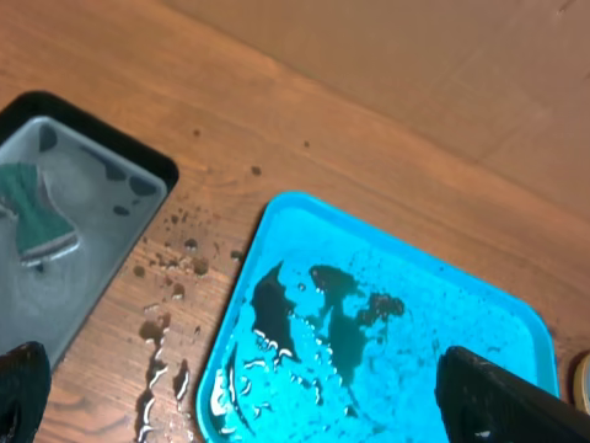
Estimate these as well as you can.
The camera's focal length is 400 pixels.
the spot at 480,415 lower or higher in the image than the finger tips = lower
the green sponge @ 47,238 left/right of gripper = left
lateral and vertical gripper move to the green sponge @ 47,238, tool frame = left: 7.1 in / down: 4.0 in
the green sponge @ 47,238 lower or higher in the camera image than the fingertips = higher
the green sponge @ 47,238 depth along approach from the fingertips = 9.9 in
